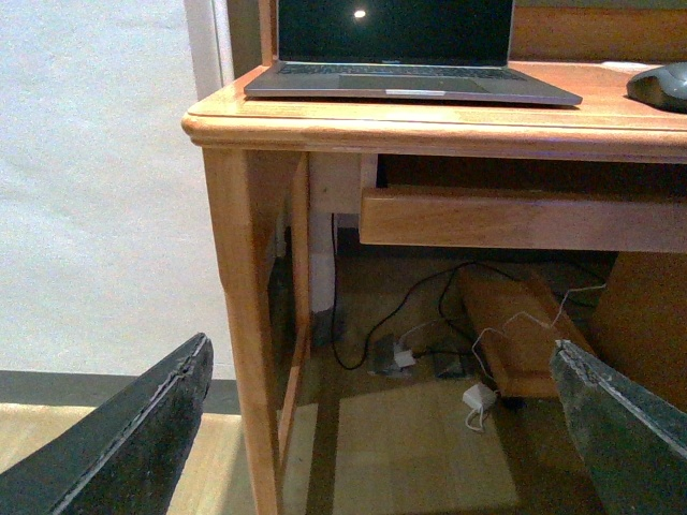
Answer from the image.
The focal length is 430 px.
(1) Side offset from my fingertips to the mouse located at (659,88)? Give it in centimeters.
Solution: right 27.8 centimeters
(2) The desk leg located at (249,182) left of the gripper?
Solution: yes
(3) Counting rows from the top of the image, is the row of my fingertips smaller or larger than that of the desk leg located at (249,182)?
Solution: larger
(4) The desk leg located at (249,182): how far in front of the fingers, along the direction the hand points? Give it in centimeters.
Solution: 28.3 centimeters
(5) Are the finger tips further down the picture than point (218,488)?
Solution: no
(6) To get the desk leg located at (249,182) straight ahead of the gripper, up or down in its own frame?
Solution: down
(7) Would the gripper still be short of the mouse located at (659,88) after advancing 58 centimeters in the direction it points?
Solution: no
